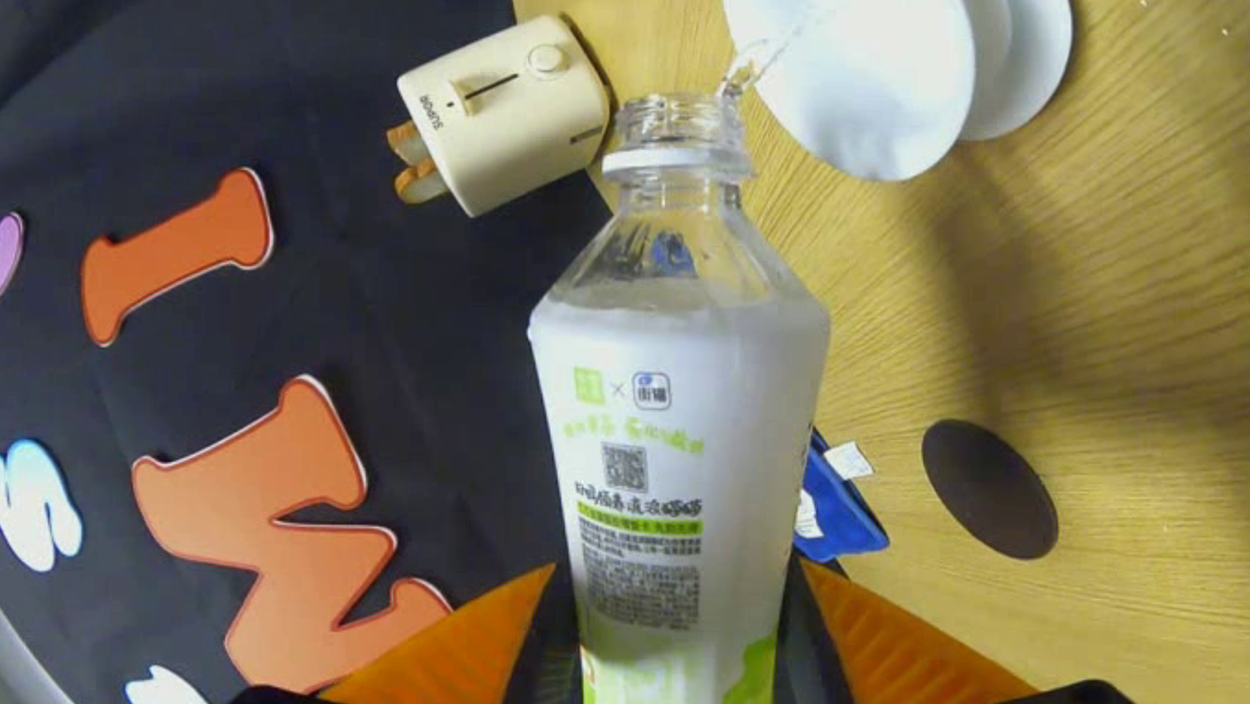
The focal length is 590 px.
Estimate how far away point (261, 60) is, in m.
0.50
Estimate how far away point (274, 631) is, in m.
0.43
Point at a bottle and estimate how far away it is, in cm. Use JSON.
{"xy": [678, 331], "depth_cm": 9.4}
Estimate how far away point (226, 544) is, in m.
0.43
